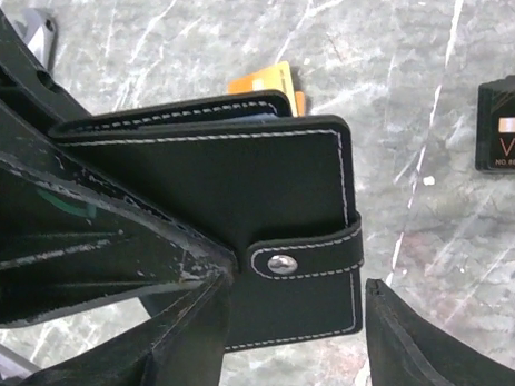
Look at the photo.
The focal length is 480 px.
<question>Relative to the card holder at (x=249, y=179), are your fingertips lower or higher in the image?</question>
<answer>lower</answer>
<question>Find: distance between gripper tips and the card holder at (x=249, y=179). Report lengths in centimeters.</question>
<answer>3.6</answer>
